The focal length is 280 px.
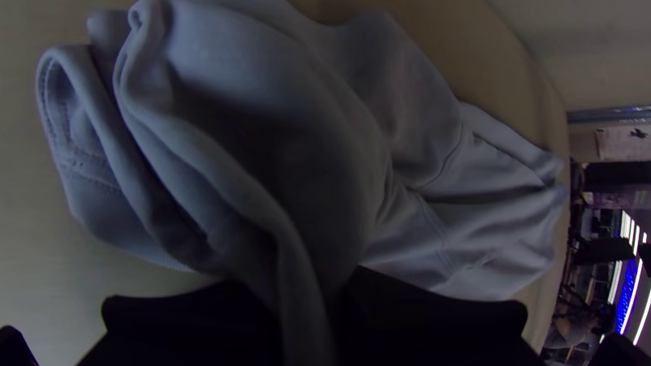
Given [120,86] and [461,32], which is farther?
[461,32]

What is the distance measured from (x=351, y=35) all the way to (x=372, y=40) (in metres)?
0.012

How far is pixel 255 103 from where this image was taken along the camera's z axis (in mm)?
94

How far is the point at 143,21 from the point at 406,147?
0.454 ft

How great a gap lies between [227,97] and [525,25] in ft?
1.518

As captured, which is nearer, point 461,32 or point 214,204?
point 214,204

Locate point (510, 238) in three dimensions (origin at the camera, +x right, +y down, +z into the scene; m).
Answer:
(0.192, 0.057, 0.240)

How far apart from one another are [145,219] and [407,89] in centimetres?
13.5

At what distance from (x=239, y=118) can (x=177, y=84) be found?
0.029 m

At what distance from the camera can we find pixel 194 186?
0.082m

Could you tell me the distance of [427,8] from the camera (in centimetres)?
19.4

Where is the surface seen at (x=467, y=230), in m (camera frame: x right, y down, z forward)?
(0.104, 0.034, 0.184)

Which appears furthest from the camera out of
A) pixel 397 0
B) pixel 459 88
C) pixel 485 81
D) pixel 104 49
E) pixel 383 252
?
pixel 485 81

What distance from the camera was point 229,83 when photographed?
0.092 m

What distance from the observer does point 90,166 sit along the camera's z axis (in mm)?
78

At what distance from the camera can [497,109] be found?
0.834 feet

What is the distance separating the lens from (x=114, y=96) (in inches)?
3.20

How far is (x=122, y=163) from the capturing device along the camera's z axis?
0.081 meters

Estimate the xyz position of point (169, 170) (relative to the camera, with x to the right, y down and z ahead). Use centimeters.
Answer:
(-5.1, -0.5, 8.3)

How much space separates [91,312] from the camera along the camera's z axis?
0.249 ft

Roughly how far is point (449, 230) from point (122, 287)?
18.1 cm

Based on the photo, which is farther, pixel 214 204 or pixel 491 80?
pixel 491 80

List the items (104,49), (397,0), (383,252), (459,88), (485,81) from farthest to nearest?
(485,81), (459,88), (397,0), (383,252), (104,49)
